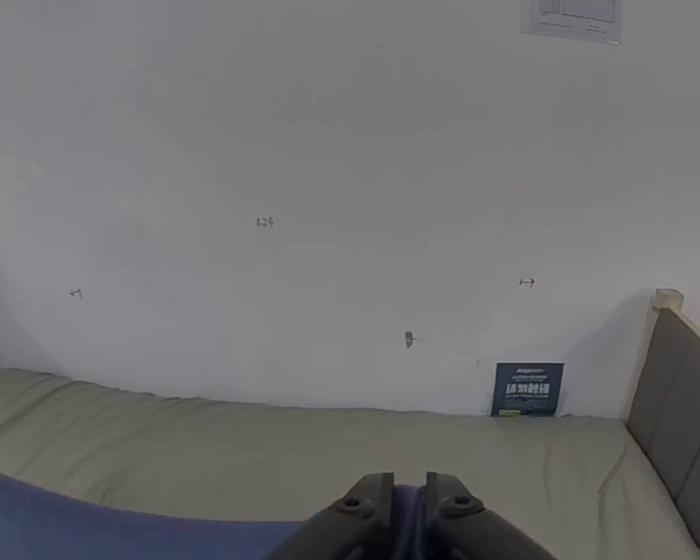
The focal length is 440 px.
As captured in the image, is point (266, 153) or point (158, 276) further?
point (158, 276)

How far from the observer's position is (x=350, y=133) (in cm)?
92.1

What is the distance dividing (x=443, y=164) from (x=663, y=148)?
513 mm

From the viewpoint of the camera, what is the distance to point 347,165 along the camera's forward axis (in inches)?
37.22

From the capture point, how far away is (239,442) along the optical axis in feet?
3.199

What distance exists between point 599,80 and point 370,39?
0.496 meters

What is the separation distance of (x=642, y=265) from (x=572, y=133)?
1.192 feet

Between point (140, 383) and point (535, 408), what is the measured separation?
1.149m

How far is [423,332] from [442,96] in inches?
21.40

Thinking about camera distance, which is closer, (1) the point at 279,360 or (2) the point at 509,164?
(2) the point at 509,164

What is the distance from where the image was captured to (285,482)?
849 millimetres

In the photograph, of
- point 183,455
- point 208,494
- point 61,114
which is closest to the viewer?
point 208,494

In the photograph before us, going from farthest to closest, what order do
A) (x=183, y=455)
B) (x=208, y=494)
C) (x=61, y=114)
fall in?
(x=61, y=114) → (x=183, y=455) → (x=208, y=494)

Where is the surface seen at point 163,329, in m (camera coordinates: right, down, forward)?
(-0.520, 0.131, 1.170)

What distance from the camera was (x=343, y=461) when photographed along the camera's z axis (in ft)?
2.977

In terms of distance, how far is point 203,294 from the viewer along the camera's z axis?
43.73 inches

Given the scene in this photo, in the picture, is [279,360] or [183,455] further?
[279,360]

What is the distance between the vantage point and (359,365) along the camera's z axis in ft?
3.623

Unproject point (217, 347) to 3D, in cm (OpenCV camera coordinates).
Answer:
(-35.8, 17.8, 115.6)

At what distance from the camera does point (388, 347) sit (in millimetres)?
1078

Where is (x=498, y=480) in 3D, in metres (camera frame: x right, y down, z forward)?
(0.294, 0.412, 0.809)

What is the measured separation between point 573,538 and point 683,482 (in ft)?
0.819

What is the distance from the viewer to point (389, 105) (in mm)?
888
